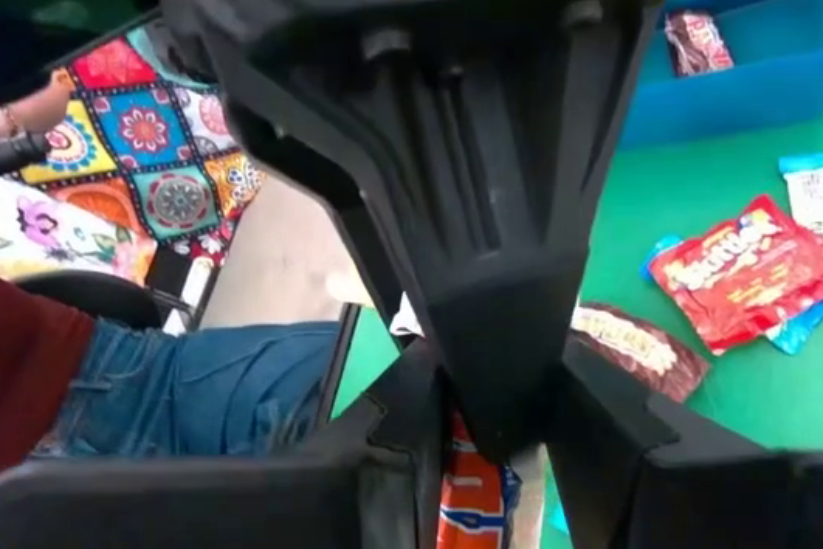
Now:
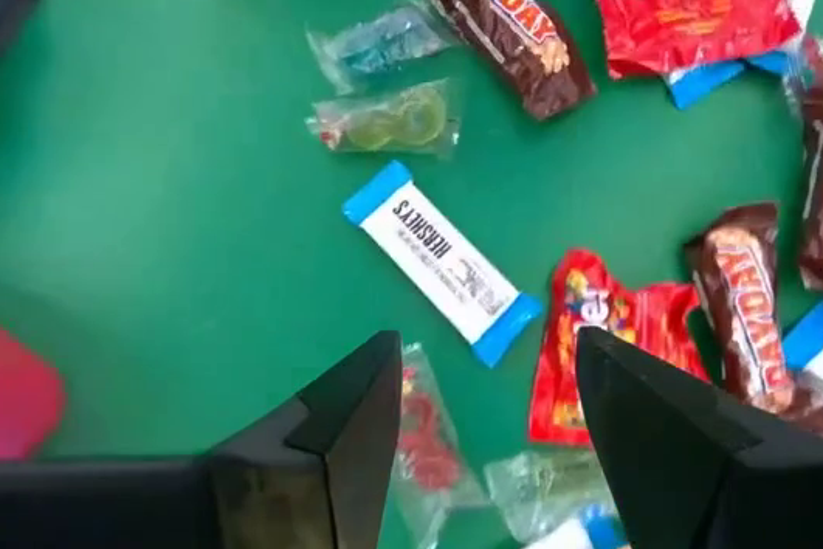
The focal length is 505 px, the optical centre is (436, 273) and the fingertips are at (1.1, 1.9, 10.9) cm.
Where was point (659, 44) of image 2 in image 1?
[741, 318]
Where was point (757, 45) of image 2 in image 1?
out of view
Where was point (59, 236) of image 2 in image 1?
out of view
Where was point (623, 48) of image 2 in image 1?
[714, 332]
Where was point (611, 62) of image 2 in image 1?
[710, 345]
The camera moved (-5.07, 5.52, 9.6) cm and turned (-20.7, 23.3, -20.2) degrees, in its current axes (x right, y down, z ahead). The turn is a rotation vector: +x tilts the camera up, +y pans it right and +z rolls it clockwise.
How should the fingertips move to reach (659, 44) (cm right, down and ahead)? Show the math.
Same point in image 1: (741, 318)
Lens distortion: small
With the camera's turn undone = (741, 318) rotated by (20.7, -23.3, 20.2) degrees = (509, 197)
Parallax in y = 197 − 44 = 153 px
Pixels from centre = 197 − 273 = -76 px
Depth = (focal length × move down − pixels from centre × move ahead) ÷ parallax = (505 × 5.52 − (-76) × 9.6) ÷ 153 = (2787.6 − (-729.6)) ÷ 153 = 3517.2 ÷ 153 = 23.0 cm
Right of the camera ≈ 10.3 cm
Down from the camera ≈ -10.6 cm
Offset = (right, down, depth) − fingertips = (10.3, -10.6, 23.0) − (1.1, 1.9, 10.9) = (9.2, -12.5, 12.1) cm
Would closing now pinch that exact spot? no
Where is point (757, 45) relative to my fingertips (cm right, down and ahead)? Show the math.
Same point in image 1: out of view, so can't triangulate
Depth by eye ≈ 22.1 cm
Right of the camera ≈ 14.2 cm
Down from the camera ≈ -10.1 cm
Offset = (right, down, depth) − fingertips = (14.2, -10.1, 22.1) − (1.1, 1.9, 10.9) = (13.1, -12.0, 11.2) cm
Would closing now pinch that exact spot? no
